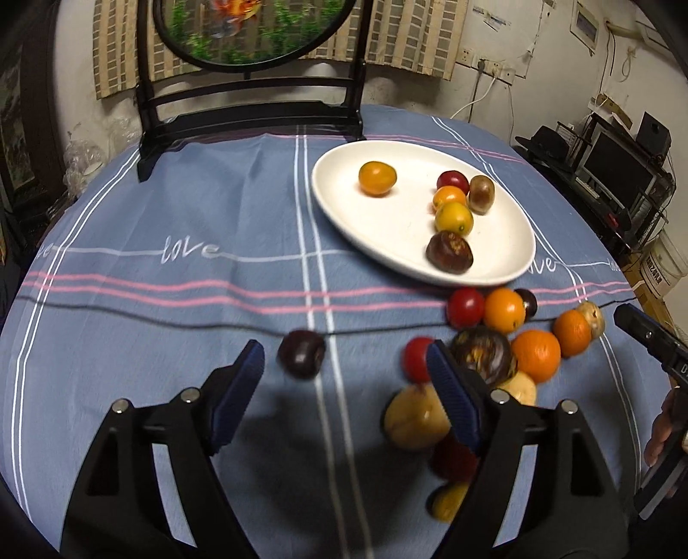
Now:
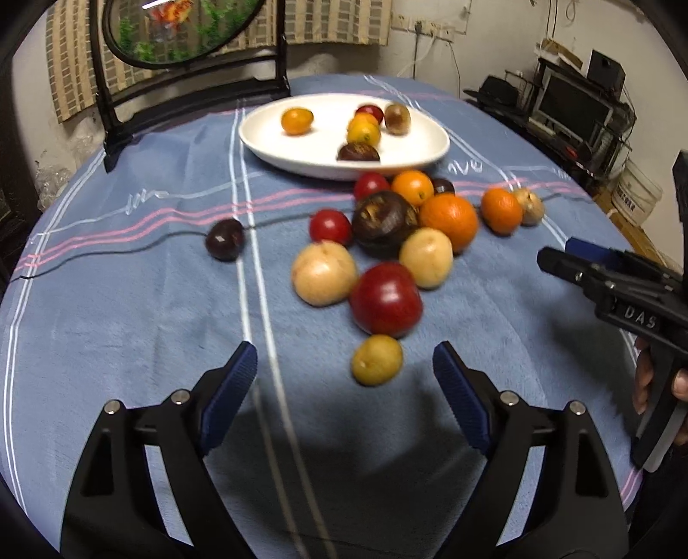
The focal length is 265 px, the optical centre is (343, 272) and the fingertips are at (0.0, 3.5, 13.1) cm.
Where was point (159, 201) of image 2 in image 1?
[206, 261]
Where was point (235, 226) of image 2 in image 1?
[317, 343]
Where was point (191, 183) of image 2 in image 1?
[247, 239]
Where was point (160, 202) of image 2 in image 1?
[208, 264]
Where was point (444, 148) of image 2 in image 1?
[532, 254]
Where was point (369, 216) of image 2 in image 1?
[475, 361]
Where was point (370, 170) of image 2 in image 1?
[468, 285]
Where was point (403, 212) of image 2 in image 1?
[505, 359]
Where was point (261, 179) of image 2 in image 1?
[338, 260]
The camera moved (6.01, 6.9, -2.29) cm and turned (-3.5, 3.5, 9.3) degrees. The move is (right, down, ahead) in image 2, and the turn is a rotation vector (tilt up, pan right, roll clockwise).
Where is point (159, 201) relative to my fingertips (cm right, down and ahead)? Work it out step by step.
Match in image 1: (206, 261)
Lens distortion: too large to triangulate
Depth by eye: about 20.8 cm
Right of the camera: about -18.2 cm
Down from the camera: about -7.1 cm
Offset = (right, down, depth) - fingertips = (-18.2, -7.1, 20.8) - (0.0, 3.5, 13.1) = (-18.2, -10.6, 7.7) cm
Between the fingers? no
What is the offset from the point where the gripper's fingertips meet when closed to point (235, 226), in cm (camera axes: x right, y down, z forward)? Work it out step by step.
Match in image 1: (317, 343)
Lens distortion: small
With the camera's turn undone = (317, 343) rotated by (3.5, -3.5, -9.3) degrees = (312, 331)
Disparity in y = 331 - 226 = 105 px
Pixels from centre = 331 - 272 = 59 px
Depth = (focal length * move down - pixels from centre * move ahead) / disparity = (265 * 6.9 - 59 * (-2.29)) / 105 = (1828.5 - (-135.11)) / 105 = 1963.61 / 105 = 18.7 cm
Right of the camera: about -8.2 cm
Down from the camera: about -3.5 cm
Offset = (right, down, depth) - fingertips = (-8.2, -3.5, 18.7) - (0.0, 3.5, 13.1) = (-8.2, -7.0, 5.6) cm
Between the fingers? no
